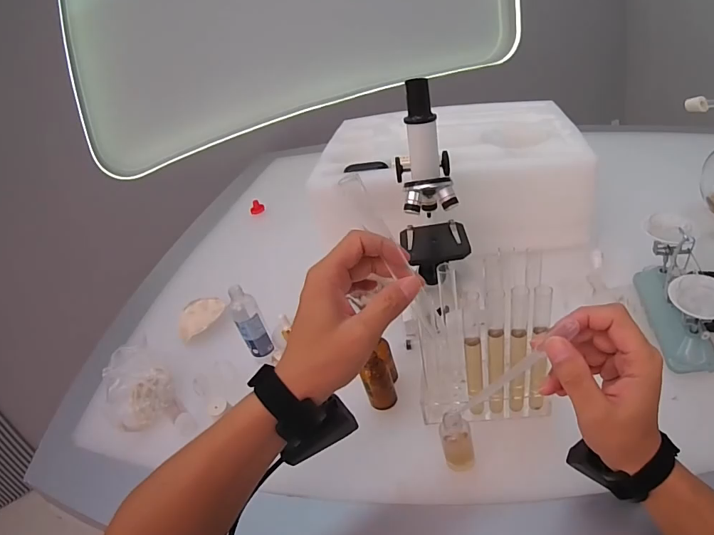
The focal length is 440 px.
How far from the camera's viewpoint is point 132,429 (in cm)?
49.3

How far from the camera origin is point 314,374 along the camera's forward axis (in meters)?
0.29

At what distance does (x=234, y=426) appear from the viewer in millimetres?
286

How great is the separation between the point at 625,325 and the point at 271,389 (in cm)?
24.9

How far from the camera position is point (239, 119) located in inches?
55.80

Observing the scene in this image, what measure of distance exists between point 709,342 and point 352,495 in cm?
44.0

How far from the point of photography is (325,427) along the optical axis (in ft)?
1.08

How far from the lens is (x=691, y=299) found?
368 mm

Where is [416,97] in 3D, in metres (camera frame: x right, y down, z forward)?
(0.059, -0.190, 0.462)

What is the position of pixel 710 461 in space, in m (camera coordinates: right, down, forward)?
(0.333, 0.203, 0.296)

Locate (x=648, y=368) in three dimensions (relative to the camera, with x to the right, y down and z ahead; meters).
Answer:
(0.185, 0.069, 0.233)

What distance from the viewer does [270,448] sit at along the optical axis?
0.29 meters

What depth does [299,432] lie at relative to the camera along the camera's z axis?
1.017 feet

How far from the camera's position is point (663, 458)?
0.785 ft

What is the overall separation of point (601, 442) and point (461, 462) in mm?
162
